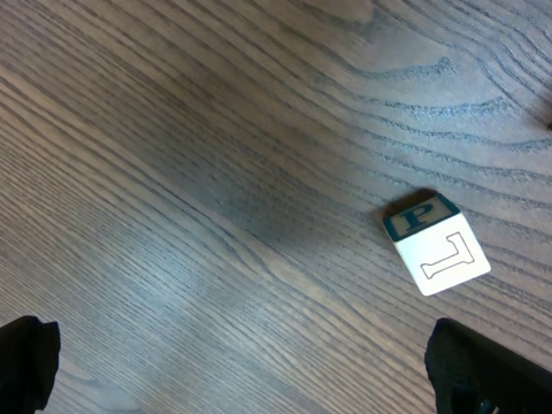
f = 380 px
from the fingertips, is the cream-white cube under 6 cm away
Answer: no
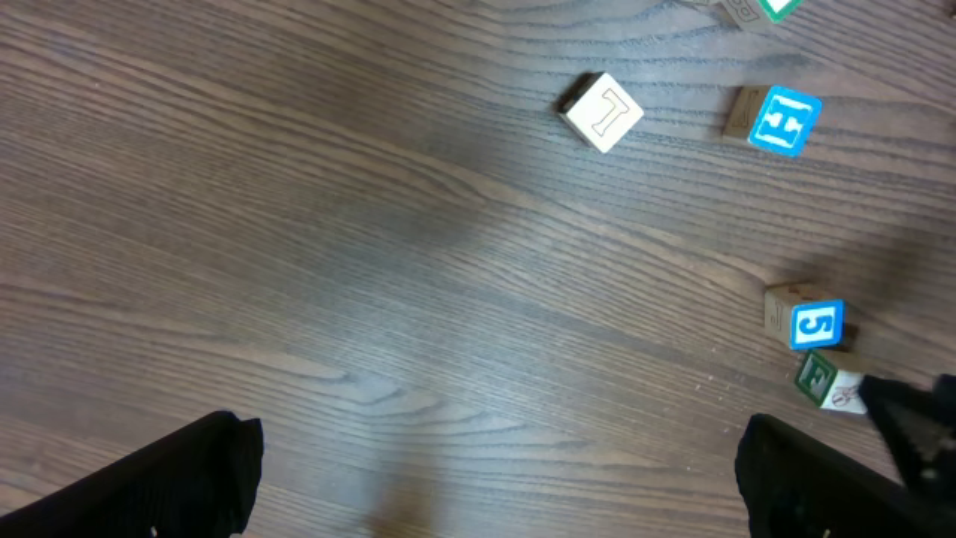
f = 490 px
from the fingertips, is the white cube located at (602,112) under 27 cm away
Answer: yes
